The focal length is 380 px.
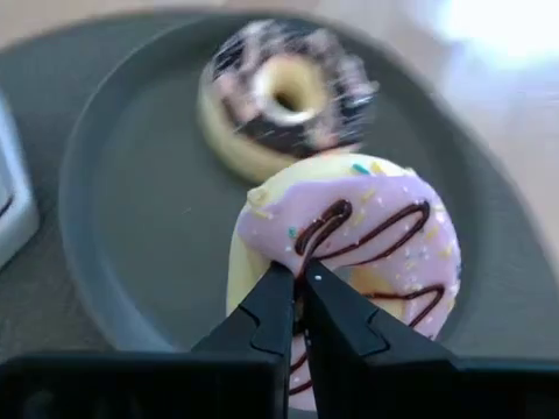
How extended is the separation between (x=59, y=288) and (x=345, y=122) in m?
0.146

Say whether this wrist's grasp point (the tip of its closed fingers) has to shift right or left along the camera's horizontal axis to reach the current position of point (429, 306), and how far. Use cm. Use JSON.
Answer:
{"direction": "right", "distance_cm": 4.7}

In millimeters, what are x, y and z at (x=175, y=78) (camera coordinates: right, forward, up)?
(-54, 193, 68)

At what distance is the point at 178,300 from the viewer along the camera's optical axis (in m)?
0.162

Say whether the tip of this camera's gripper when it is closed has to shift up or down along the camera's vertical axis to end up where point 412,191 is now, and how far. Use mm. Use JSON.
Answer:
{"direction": "up", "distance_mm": 26}

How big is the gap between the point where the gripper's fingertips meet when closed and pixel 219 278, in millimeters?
68

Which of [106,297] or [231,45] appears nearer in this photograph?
[106,297]

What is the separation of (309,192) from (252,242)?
21mm

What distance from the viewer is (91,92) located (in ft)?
0.595

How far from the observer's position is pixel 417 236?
0.118 metres

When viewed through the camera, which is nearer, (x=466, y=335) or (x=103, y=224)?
(x=103, y=224)

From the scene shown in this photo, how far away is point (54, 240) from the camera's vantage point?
15.9 cm

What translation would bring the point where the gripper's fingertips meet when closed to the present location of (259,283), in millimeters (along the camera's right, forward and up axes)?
(-6, -23, 3)

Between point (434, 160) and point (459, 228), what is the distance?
0.040 metres

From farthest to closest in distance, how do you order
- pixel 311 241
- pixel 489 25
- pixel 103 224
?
1. pixel 489 25
2. pixel 103 224
3. pixel 311 241

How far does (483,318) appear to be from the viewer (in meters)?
0.199

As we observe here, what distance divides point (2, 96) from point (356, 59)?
18.9cm

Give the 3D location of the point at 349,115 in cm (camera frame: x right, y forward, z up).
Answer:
(3.2, 17.9, 4.4)

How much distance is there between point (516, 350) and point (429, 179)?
3.82 inches

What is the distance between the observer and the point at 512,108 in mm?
252

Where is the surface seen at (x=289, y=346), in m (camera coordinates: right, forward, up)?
(0.002, 0.062, -0.023)

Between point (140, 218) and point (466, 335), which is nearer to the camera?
point (140, 218)

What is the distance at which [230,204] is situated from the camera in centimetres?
18.2

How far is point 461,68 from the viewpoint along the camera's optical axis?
9.95 inches

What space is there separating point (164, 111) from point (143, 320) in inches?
4.01

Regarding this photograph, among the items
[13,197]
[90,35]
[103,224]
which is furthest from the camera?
[90,35]

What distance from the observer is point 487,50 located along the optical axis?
26.5cm
